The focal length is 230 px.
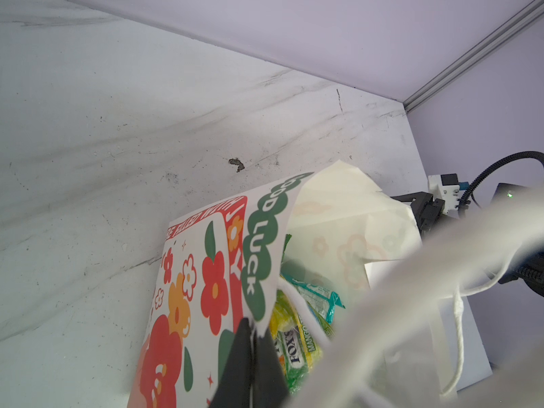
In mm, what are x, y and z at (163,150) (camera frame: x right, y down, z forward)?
(-187, -85, 378)

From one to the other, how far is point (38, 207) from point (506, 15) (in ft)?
3.290

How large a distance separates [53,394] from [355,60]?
820mm

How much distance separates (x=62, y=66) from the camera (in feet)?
1.129

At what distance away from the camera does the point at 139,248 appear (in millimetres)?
320

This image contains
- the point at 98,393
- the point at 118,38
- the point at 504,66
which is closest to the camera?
the point at 98,393

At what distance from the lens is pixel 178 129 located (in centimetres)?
40.2

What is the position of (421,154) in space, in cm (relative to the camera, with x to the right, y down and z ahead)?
(48.1, -15.1, 78.6)

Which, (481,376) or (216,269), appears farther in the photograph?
(481,376)

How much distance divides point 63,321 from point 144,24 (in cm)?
49.8

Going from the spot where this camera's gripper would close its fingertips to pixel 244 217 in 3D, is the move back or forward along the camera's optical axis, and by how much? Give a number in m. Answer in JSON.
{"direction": "forward", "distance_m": 0.034}

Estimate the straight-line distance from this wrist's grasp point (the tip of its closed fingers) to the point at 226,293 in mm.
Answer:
30

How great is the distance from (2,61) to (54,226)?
256mm

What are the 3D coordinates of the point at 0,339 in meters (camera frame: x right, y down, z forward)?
(-0.301, 0.141, 0.233)

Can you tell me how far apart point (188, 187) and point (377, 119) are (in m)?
0.573

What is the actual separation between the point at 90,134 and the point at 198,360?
36.7cm

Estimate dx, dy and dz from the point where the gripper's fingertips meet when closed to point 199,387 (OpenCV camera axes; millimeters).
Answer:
(-30, 40, 25)

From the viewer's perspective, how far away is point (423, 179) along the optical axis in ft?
2.278

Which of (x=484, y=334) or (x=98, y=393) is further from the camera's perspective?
(x=484, y=334)

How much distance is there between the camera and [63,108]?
1.073ft

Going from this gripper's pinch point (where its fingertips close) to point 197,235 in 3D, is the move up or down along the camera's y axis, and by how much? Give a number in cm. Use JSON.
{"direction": "up", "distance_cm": 2.6}

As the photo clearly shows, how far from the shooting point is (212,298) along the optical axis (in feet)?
0.434

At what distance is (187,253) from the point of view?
7.62 inches

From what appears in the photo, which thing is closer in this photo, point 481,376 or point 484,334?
point 481,376

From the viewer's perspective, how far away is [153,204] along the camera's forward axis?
346 millimetres

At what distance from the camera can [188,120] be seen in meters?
0.417

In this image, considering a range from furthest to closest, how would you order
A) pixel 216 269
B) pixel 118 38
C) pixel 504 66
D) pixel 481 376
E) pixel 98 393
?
pixel 504 66 > pixel 481 376 > pixel 118 38 > pixel 98 393 > pixel 216 269
